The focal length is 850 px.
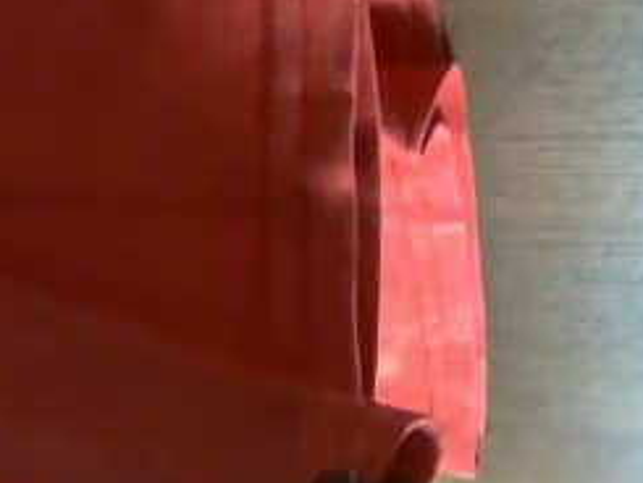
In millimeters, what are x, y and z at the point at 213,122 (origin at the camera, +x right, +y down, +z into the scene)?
(-22, -25, 180)

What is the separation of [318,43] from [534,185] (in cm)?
6.3

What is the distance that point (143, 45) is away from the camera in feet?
0.577

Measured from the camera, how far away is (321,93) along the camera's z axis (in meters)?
0.169

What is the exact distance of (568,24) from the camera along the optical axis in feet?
0.532

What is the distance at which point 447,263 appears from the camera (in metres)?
0.208

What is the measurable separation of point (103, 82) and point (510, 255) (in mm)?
104

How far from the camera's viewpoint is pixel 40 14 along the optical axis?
0.592 ft

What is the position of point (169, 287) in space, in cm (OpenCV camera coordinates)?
(-3.3, 1.0, 19.1)

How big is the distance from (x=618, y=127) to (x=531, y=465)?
140mm

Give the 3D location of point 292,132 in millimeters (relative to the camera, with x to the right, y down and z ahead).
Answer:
(-6, -23, 176)

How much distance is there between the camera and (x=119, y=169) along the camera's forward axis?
0.626 feet

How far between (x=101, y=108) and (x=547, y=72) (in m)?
0.095

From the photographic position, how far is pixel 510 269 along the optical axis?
21.4 cm

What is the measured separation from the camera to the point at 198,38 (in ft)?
0.559

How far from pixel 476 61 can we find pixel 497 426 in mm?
134

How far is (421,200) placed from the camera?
0.192m
